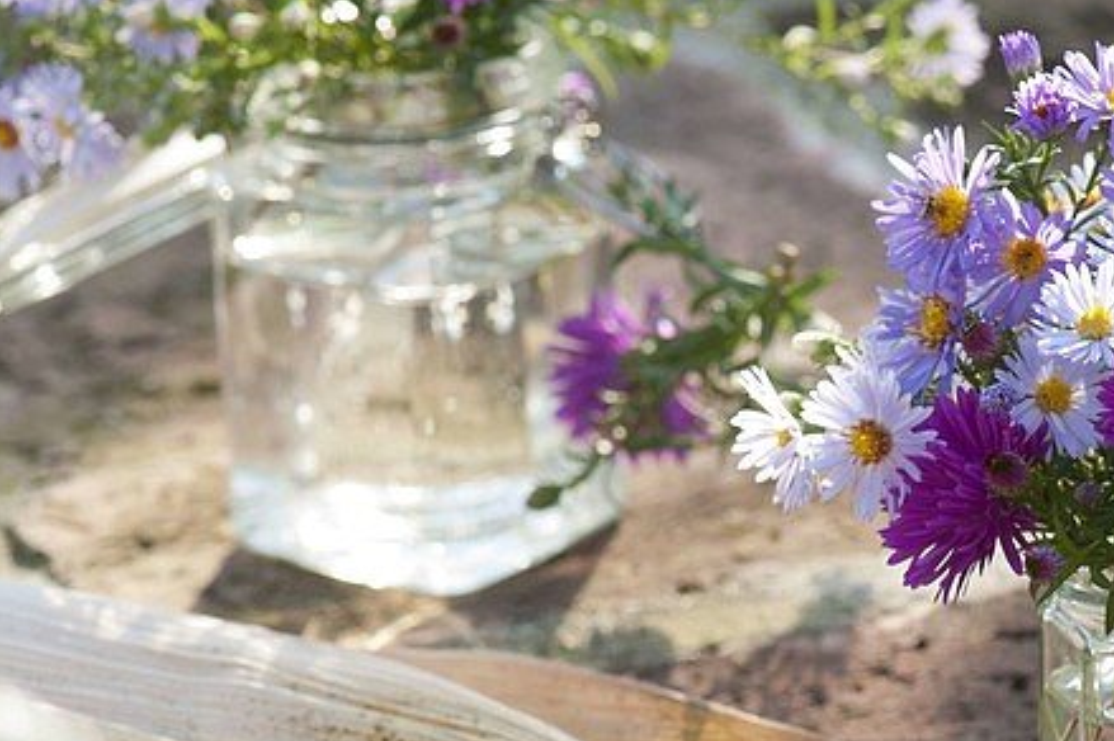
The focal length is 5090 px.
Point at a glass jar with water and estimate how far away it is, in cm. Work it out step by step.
Position in the image: (379, 313)
Edge pixels: (249, 128), (551, 554)
Apparent span = √((551 − 249)² + (554 − 128)²) = 522 px
True span ≈ 11.5 cm
Depth = focal length × true span ÷ apparent span = 5090 × 11.5 ÷ 522 = 112.1 cm
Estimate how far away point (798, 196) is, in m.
1.298
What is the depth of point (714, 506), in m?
1.170
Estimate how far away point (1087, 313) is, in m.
0.885
